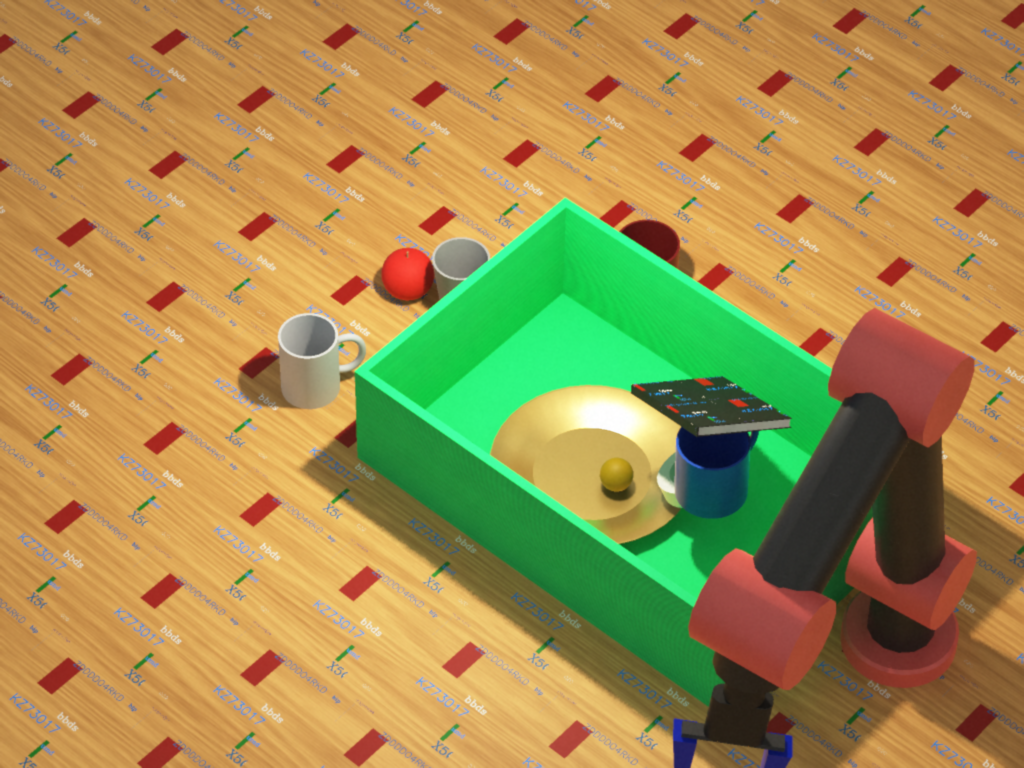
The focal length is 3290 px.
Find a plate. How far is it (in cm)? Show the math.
Pixel: (577, 449)
Endpoints: (529, 401), (662, 494)
Size in the image = √((662 − 529)² + (494 − 401)²) = 162 px
True size ≈ 21.6 cm
Depth = focal length × true size ÷ size in the image = 3290 × 21.6 ÷ 162 = 438.7 cm
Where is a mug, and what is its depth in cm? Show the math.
Pixel: (712, 472)
Endpoints: (713, 518), (717, 435)
Size in the image = √((717 − 713)² + (518 − 435)²) = 83 px
True size ≈ 10.7 cm
Depth = focal length × true size ÷ size in the image = 3290 × 10.7 ÷ 83 = 424.1 cm
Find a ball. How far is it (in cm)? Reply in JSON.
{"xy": [616, 474], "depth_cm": 414.0}
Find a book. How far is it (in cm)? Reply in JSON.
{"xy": [710, 406], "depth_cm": 400.9}
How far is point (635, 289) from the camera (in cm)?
426.9
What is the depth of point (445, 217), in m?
4.485
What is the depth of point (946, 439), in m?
4.242
